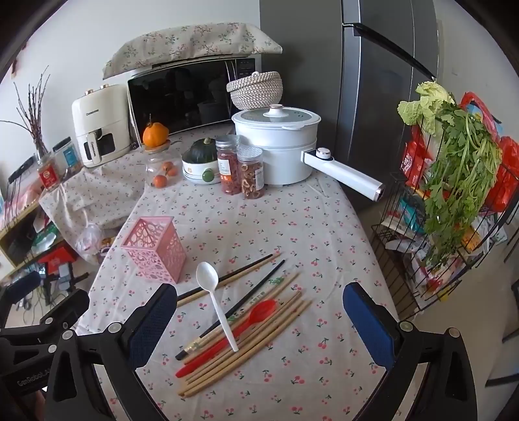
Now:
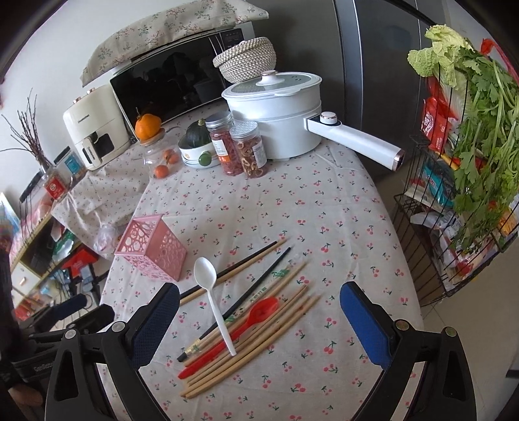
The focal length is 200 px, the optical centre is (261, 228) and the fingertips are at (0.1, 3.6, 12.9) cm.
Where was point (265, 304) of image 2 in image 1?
[265, 305]
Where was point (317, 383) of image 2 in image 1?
[314, 375]
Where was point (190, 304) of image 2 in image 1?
[189, 305]
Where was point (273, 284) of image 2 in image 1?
[270, 289]
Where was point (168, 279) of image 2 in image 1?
[167, 280]
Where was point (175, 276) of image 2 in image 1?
[175, 277]
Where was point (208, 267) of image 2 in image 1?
[210, 271]
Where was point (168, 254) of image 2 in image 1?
[172, 256]
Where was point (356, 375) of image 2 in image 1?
[348, 367]
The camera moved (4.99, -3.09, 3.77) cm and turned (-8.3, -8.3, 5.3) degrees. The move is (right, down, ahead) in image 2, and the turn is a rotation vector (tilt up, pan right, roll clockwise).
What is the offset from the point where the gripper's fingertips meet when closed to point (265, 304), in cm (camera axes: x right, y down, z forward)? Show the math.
Match in image 1: (265, 305)
Lens distortion: small
Without the rotation = (265, 305) rotated by (8.3, 8.3, -5.3) degrees = (299, 272)
Disparity in x = 299 - 265 = 34 px
Pixels from centre = 299 - 261 = 38 px
Depth = (focal length × move right - pixels from centre × move ahead) / disparity = (200 × 4.99 - 38 × 3.77) / 34 = (998 - 143.26) / 34 = 854.74 / 34 = 25.1 cm
Right of the camera ≈ 0.6 cm
Down from the camera ≈ 10.1 cm
From the fingertips = (right, down, depth) - fingertips = (0.6, 10.1, 25.1) - (0.1, 3.6, 12.9) = (0.5, 6.5, 12.2) cm
Is that point where the fingertips would close? no
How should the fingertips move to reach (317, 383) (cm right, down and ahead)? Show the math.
Match in image 1: (314, 375)
Lens distortion: too large to triangulate
Estimated depth ≈ 17.8 cm
Right of the camera ≈ 6.7 cm
Down from the camera ≈ 18.6 cm
From the fingertips = (right, down, depth) - fingertips = (6.7, 18.6, 17.8) - (0.1, 3.6, 12.9) = (6.6, 15.0, 4.9) cm
Is that point where the fingertips would close? no
